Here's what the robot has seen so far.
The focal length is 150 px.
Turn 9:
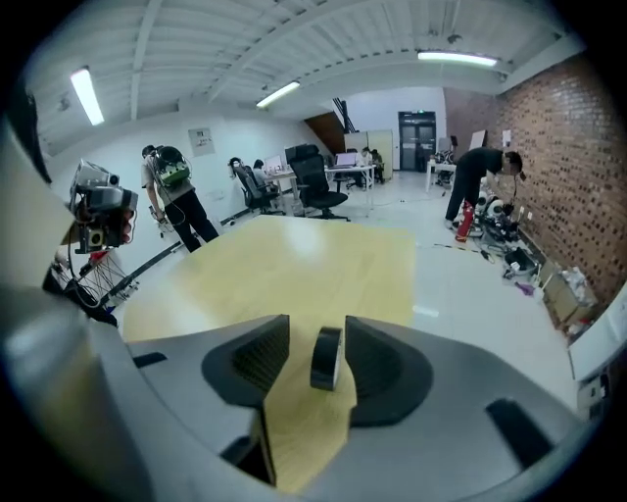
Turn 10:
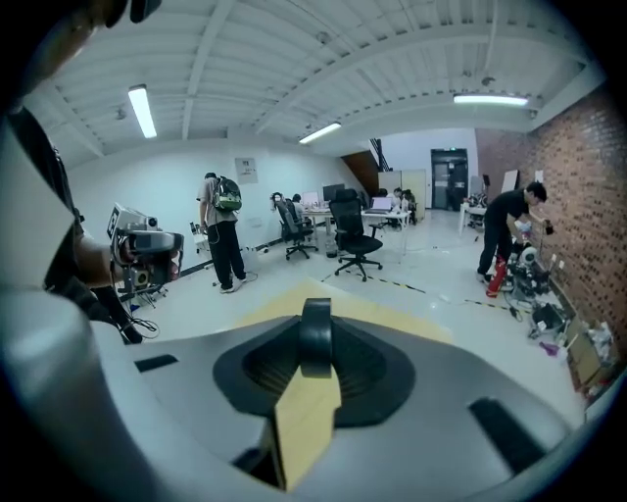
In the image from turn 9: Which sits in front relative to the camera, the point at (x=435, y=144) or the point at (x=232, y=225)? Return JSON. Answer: {"result": "point at (x=232, y=225)"}
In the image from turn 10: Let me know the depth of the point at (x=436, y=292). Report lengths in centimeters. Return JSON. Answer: {"result_cm": 136}
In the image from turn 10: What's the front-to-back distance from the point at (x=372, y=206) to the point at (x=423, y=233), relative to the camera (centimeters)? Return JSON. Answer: {"result_cm": 79}
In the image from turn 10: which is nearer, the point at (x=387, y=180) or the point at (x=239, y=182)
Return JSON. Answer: {"result": "point at (x=239, y=182)"}
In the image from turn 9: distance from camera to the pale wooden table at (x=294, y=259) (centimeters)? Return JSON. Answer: {"result_cm": 31}
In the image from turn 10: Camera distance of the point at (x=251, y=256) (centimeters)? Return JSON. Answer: {"result_cm": 249}
